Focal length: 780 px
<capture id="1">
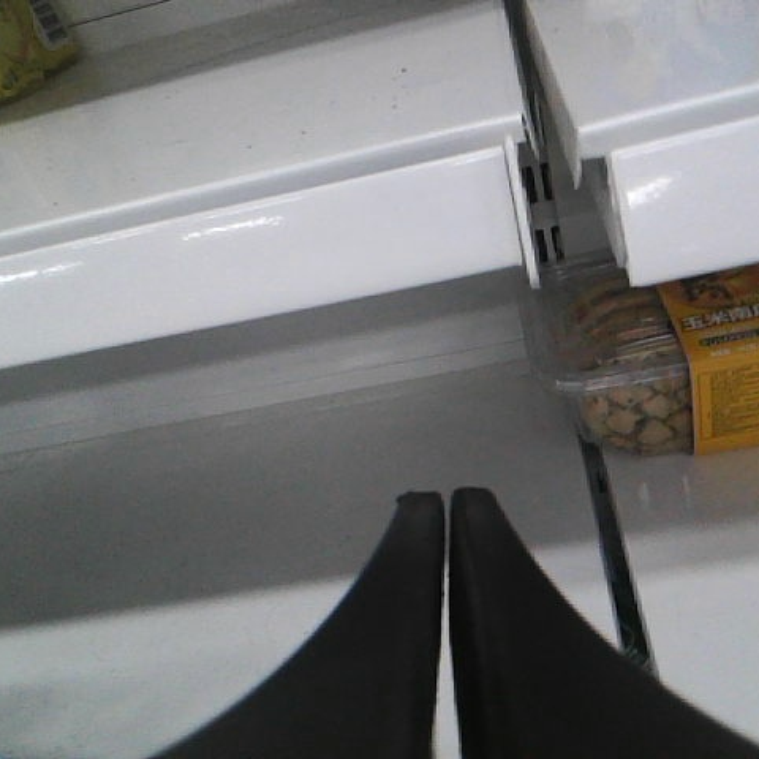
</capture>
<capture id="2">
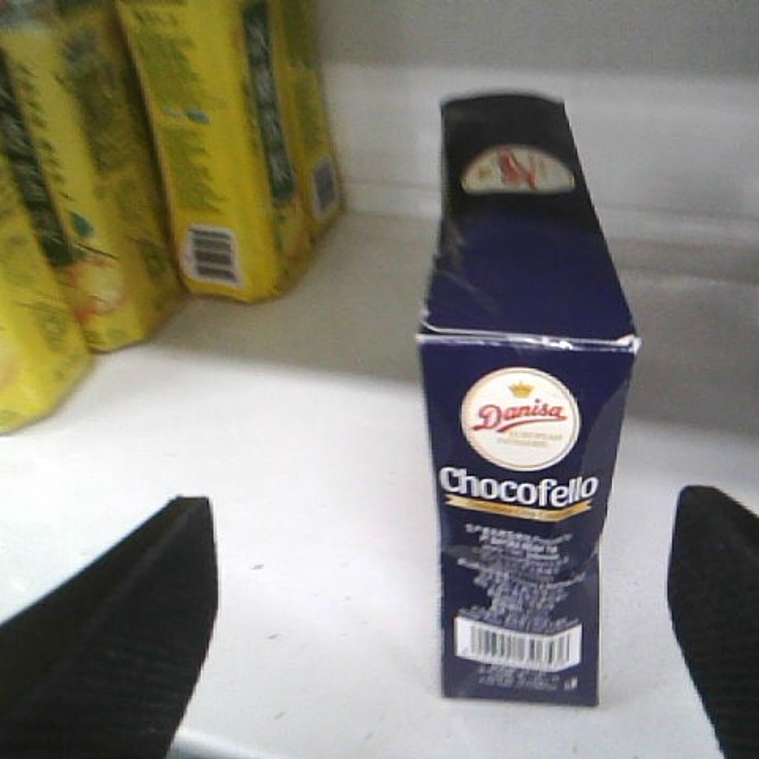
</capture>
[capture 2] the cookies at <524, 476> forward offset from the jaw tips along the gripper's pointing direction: 44 millimetres.
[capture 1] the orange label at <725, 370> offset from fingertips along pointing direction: 293 millimetres.
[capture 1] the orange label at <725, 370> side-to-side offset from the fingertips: Right 156 millimetres.
